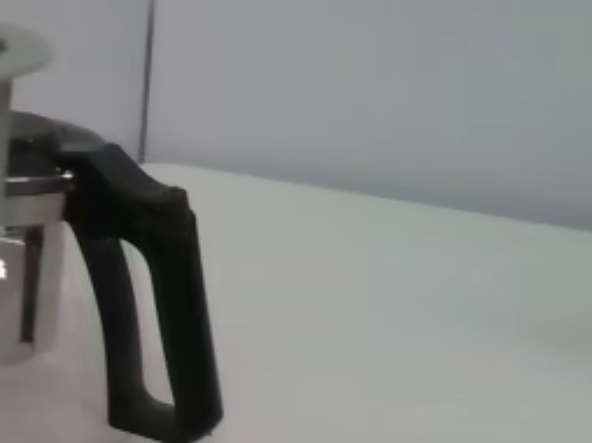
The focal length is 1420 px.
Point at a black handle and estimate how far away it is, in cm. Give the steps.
Pixel: (115, 204)
Endpoints: (99, 303), (204, 283)
Apparent size = sqrt((204 - 99)**2 + (303 - 283)**2) = 107 px
Real size ~ 3.9 cm
Distance from the camera = focal length * real size / apparent size = 1420 * 3.9 / 107 = 51.8 cm
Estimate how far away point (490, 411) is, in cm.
60.1
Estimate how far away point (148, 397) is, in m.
0.519
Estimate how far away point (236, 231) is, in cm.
80.2
